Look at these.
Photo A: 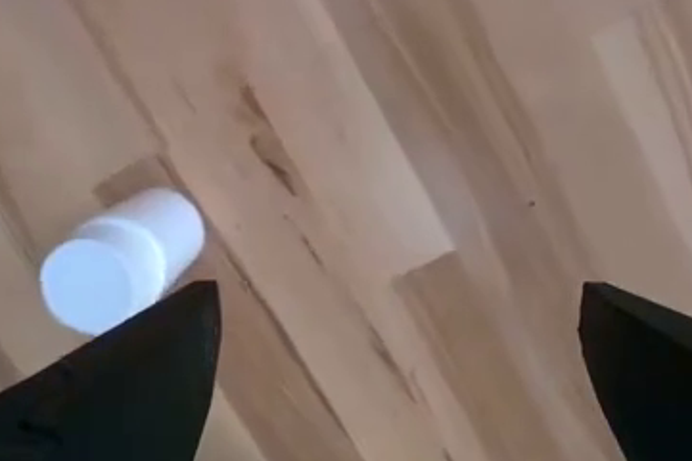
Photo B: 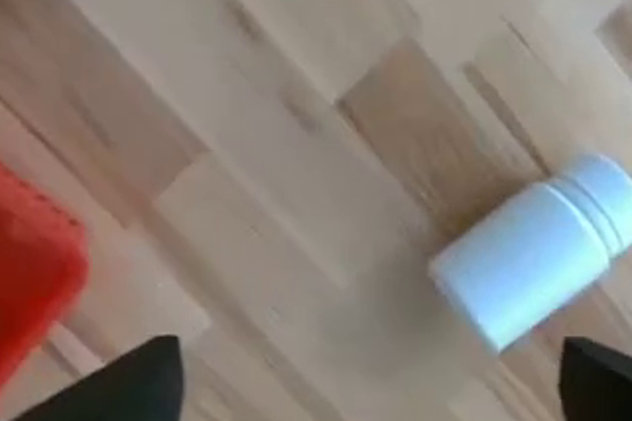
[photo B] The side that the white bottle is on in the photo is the right.
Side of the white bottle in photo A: left.
